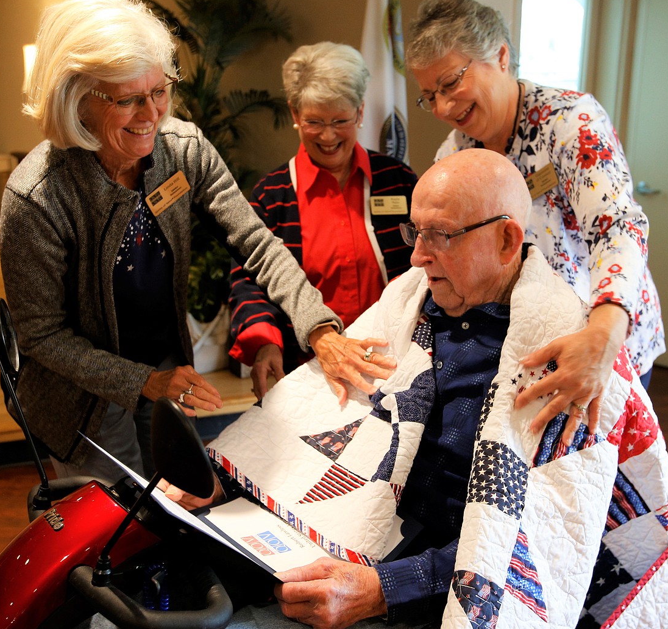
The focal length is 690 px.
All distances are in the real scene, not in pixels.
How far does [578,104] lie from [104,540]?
5.35 feet

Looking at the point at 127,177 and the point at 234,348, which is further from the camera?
the point at 234,348

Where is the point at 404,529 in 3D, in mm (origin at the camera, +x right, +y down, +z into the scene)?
(159, 484, 1547)

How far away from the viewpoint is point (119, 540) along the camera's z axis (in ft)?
4.13

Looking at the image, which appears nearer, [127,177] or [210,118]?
[127,177]

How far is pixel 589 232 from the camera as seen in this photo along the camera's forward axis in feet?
5.87

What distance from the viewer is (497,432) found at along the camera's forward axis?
1.41 meters

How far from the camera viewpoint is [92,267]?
1752 millimetres

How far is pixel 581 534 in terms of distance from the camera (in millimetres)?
1353

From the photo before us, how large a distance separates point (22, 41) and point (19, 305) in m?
2.64

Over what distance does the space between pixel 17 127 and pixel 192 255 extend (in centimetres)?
140

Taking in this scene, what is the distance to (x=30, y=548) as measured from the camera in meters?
1.22

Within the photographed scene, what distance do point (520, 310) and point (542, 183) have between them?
0.62 m

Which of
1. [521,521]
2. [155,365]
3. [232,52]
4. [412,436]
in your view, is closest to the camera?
[521,521]

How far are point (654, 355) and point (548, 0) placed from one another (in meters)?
4.10

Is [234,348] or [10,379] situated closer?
[10,379]

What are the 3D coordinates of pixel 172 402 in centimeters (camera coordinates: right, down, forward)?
(-22, 12, 95)

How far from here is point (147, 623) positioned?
1044 mm

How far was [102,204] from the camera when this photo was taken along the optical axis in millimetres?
1707

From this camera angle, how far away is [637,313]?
178cm

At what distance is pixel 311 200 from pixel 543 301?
106 cm

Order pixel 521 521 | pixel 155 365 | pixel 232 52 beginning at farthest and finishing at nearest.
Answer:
pixel 232 52, pixel 155 365, pixel 521 521

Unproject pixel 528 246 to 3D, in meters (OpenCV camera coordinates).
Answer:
(0.48, -0.17, 1.68)
